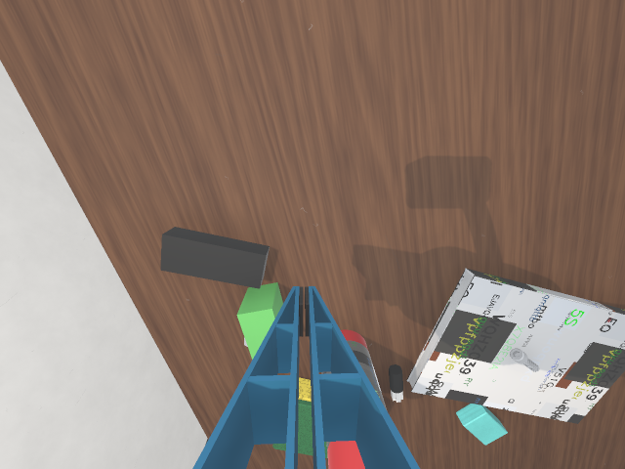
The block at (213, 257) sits 20.5 centimetres from the camera.
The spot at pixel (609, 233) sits 22.9 centimetres from the camera.
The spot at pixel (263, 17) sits 17.0 centimetres from the camera.
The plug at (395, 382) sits 26.5 centimetres from the camera.
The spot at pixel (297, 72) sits 18.1 centimetres from the camera.
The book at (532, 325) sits 24.4 centimetres from the camera.
